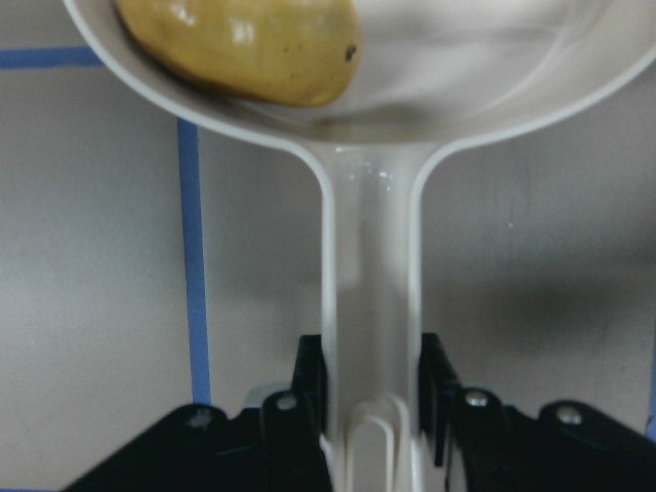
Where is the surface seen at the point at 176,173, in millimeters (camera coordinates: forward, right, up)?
(237, -79, 35)

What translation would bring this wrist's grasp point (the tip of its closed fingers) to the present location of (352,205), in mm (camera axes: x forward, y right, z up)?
(3, -6, 52)

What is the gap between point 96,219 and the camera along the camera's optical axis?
241mm

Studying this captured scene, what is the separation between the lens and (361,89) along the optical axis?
8.19 inches

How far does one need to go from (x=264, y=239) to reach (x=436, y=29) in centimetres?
12.4

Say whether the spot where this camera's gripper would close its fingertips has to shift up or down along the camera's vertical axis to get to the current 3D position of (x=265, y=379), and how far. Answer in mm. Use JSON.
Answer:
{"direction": "down", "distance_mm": 31}

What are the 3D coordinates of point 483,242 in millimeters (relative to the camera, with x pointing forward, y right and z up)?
(236, 72, 1)

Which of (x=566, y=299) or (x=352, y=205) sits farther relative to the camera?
(x=566, y=299)

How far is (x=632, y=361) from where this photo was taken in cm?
24.1

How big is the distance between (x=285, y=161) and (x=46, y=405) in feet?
0.599

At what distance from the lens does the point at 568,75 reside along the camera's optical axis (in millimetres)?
192

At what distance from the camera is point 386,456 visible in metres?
0.164

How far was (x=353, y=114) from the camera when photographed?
0.686 ft

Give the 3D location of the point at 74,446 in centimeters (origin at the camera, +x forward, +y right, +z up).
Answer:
(25.7, -14.1, -10.9)

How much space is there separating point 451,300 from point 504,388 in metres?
0.054

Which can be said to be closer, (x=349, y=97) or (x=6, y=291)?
(x=349, y=97)

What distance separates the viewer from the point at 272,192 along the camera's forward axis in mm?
236

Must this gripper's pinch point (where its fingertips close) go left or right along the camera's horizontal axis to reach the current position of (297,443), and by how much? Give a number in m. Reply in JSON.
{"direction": "left", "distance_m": 0.018}

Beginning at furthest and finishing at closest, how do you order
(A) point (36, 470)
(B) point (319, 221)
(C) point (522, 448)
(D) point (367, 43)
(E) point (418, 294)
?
(A) point (36, 470) → (B) point (319, 221) → (D) point (367, 43) → (E) point (418, 294) → (C) point (522, 448)

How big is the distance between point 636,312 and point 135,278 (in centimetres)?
25.2

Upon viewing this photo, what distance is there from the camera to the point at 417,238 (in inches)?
6.25

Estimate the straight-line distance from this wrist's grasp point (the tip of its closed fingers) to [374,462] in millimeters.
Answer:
43

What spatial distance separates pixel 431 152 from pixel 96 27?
0.119 meters

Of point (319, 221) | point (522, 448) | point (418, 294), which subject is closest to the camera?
point (522, 448)

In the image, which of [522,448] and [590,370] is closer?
[522,448]

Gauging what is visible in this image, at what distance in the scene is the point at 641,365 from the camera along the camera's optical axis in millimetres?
241

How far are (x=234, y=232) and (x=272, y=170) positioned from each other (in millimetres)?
36
